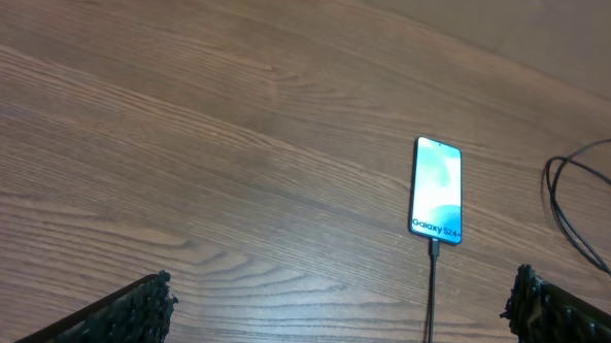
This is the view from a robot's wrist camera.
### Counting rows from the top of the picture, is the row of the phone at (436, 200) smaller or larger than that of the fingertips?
smaller

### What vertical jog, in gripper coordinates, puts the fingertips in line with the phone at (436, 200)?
down 16.3cm

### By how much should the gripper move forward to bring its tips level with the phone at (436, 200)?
~33.3cm

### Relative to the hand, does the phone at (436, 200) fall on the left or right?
right

